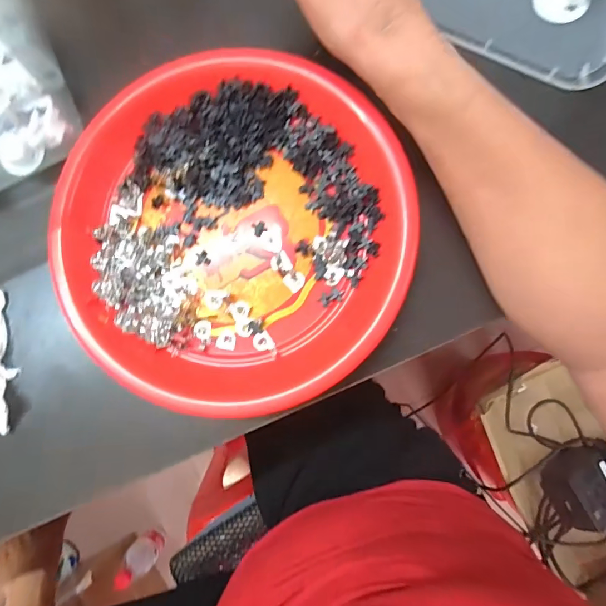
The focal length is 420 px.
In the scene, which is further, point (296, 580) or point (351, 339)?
point (296, 580)

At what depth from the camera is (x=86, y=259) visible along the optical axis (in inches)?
10.75

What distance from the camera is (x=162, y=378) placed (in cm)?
26.0

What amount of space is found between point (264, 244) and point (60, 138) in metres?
0.157

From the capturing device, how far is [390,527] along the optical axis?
356 millimetres

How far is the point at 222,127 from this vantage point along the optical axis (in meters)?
0.280

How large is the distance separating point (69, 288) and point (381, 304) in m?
0.200

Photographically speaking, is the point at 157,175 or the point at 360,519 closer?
the point at 157,175

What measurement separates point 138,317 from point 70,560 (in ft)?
3.340

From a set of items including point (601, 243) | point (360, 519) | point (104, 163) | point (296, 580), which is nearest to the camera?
point (601, 243)

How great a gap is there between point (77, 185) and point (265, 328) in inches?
6.35

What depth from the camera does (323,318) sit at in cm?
27.6

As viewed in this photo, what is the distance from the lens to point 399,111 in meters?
0.236

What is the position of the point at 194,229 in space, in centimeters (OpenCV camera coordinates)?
(-7.5, -5.1, 28.3)

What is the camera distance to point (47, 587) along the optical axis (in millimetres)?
432

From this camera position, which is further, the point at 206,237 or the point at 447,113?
the point at 206,237

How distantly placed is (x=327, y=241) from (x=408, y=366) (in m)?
0.767

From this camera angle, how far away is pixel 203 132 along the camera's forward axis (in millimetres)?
282

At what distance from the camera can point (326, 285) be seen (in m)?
0.277

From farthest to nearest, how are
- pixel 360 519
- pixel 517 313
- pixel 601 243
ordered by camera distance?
pixel 360 519 > pixel 517 313 > pixel 601 243

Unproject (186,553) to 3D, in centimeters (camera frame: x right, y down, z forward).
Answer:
(-14.5, 30.7, 52.3)

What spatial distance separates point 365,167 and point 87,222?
0.191 m

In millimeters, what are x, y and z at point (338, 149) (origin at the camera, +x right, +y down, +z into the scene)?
(23, -102, 276)
